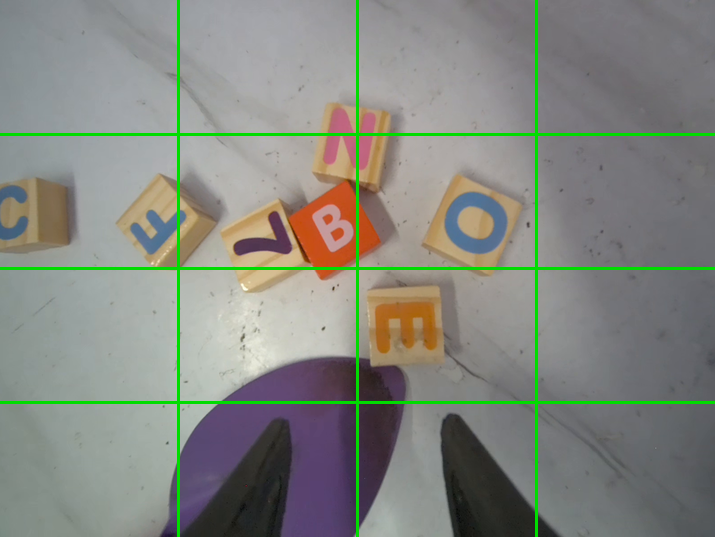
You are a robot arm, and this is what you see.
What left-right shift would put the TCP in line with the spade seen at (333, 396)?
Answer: 1.3 centimeters left
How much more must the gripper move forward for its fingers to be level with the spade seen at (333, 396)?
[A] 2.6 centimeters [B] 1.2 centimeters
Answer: [A] 2.6 centimeters
